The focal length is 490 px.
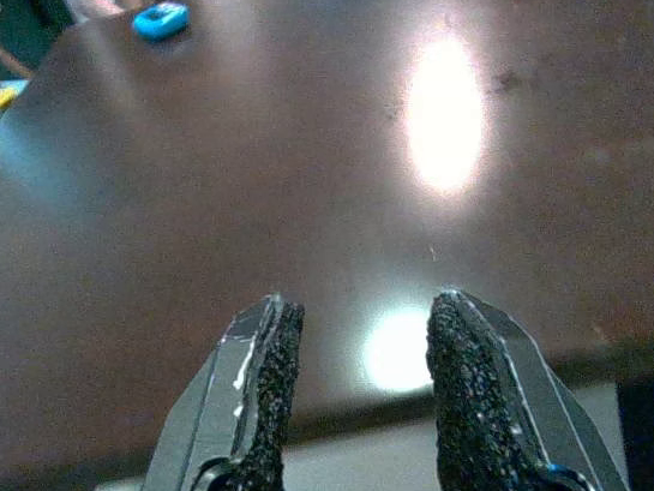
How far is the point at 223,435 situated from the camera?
0.223 feet

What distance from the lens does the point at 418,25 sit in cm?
46.2

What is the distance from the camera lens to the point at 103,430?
0.208 m

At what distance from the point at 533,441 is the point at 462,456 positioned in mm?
18

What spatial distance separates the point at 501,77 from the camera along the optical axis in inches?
14.05

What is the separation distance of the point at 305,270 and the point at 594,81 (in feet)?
0.765

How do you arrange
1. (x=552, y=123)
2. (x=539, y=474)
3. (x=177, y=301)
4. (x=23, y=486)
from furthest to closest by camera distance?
(x=552, y=123)
(x=177, y=301)
(x=23, y=486)
(x=539, y=474)

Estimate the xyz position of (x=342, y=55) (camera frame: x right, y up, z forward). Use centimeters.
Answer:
(1.4, 17.1, 44.1)

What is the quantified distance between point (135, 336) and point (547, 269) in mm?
202

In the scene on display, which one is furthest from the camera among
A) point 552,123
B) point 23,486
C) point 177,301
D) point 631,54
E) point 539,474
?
point 631,54

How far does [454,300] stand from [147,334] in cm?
18.7

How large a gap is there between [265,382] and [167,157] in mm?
322

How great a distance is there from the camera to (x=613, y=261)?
220 millimetres

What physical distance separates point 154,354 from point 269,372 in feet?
0.559

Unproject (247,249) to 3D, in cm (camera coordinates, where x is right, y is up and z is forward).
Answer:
(-4.5, -0.2, 27.5)

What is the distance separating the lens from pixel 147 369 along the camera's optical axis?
0.227 metres

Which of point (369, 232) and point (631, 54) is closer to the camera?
point (369, 232)

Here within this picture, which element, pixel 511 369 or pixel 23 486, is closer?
pixel 511 369

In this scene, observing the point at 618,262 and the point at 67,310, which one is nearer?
the point at 618,262

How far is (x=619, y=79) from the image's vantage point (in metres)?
0.320

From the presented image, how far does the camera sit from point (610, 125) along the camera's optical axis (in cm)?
28.7

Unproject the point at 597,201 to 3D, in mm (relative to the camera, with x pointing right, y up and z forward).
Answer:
(134, 22, 247)

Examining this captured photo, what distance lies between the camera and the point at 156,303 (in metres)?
0.258
